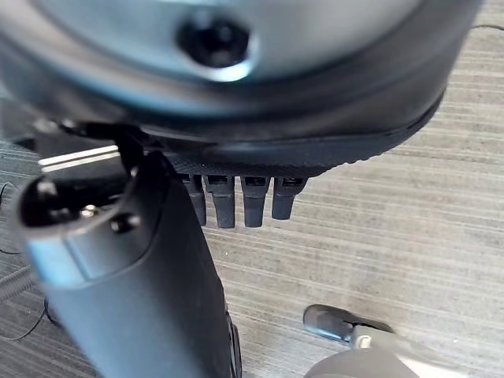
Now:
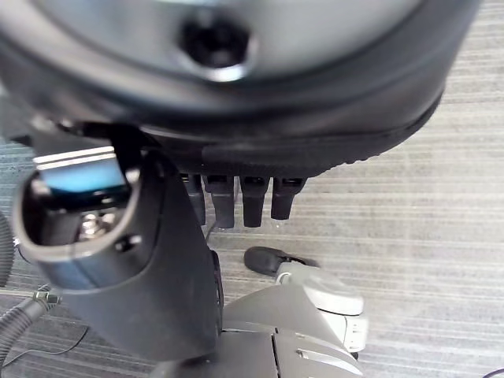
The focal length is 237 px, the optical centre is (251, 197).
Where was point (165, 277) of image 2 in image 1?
on the gripper
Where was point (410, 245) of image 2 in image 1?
[348, 295]
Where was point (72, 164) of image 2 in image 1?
moved
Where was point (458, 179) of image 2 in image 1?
[407, 237]
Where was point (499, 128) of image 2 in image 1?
[460, 190]
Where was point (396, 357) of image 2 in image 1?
out of view
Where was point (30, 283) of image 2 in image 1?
out of view
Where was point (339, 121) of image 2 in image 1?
on the gripper
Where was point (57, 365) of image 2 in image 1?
[12, 347]
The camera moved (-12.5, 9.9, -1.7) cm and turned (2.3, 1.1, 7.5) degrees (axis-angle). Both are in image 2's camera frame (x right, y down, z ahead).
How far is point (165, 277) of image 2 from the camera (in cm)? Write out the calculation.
Same point in image 1: it moves with the camera, so can't triangulate
Depth by eye ~ 6.2 cm
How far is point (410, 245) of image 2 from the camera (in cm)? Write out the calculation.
Same point in image 1: (348, 295)
Lens distortion: small
Corrected for the turn = (348, 295) rotated by (-2.3, -1.1, -7.5) degrees = (357, 292)
Disparity in x = 357 - 410 = -53 px
Pixels from centre = 357 - 251 = 106 px
Depth = (focal length * move right - pixels from centre * move ahead) / disparity = (237 * (-12.5) - 106 * (-1.7)) / (-53) = (-2962.5 - (-180.2)) / (-53) = -2782.3 / (-53) = 52.5 cm
